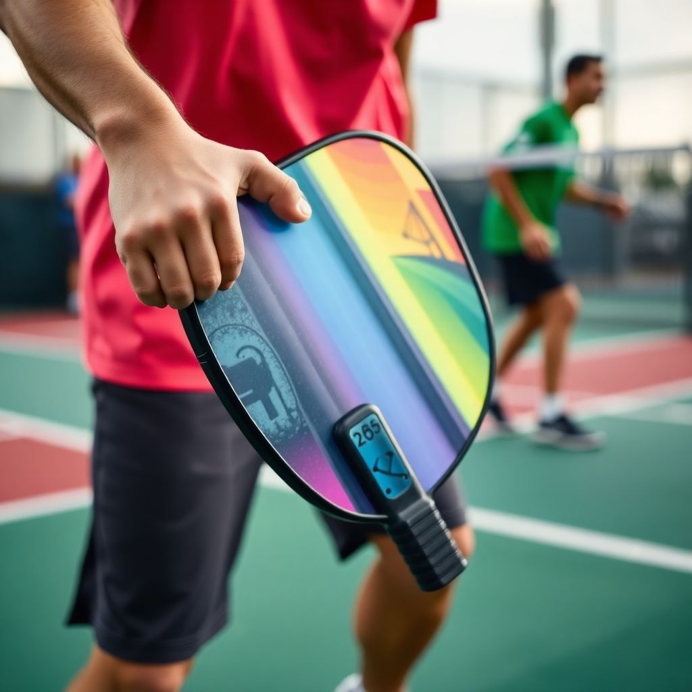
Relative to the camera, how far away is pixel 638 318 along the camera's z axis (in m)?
11.0

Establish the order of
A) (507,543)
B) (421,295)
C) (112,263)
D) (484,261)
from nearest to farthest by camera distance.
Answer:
(421,295) → (112,263) → (507,543) → (484,261)

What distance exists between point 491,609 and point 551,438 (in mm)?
2237

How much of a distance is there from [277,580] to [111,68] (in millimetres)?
2386

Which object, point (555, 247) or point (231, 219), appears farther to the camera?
point (555, 247)

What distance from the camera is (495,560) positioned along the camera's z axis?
3.23 m

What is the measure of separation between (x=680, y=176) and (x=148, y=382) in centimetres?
1169

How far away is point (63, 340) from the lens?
390 inches

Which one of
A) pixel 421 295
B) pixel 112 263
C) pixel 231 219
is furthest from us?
pixel 112 263

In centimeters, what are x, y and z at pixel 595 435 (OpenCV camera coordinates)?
(129, 46, 496)

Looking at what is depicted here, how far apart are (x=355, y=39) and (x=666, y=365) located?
6.62m

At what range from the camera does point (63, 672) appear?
2488mm

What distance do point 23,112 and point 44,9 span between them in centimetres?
1329

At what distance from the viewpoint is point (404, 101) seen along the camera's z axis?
1.85 meters

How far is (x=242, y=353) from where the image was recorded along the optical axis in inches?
40.3

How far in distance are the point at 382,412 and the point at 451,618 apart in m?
1.79

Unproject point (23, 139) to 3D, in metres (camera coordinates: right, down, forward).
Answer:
(-4.49, -2.87, 13.35)

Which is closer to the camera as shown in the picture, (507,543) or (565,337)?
(507,543)

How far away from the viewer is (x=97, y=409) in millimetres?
1552

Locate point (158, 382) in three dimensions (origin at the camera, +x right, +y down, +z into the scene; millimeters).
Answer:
(-291, 57, 1490)

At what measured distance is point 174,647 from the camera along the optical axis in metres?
1.46

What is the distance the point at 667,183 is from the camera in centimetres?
1213

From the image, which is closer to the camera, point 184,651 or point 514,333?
point 184,651
